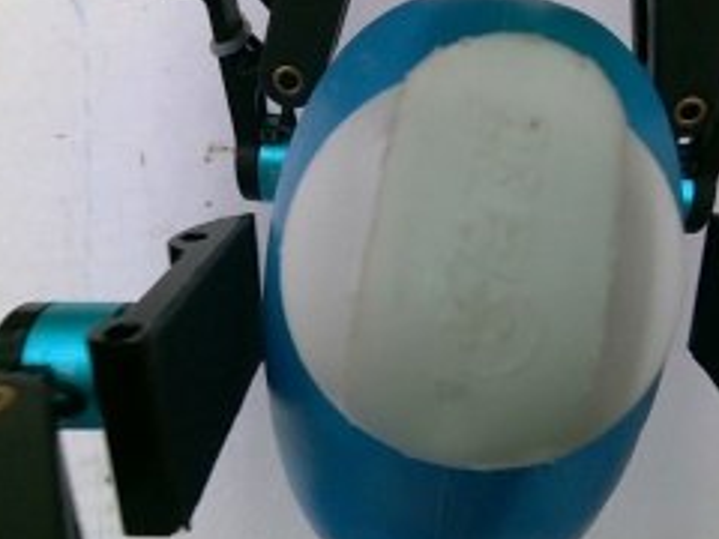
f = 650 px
3D dist the surface at column 52, row 97 to the surface at column 334, row 330 = 28.2 cm.
the surface at column 645, row 34 depth estimate = 10.9 cm.
measured depth of the surface at column 166, row 166 = 29.7 cm.
depth to the surface at column 366, row 16 = 28.2 cm.
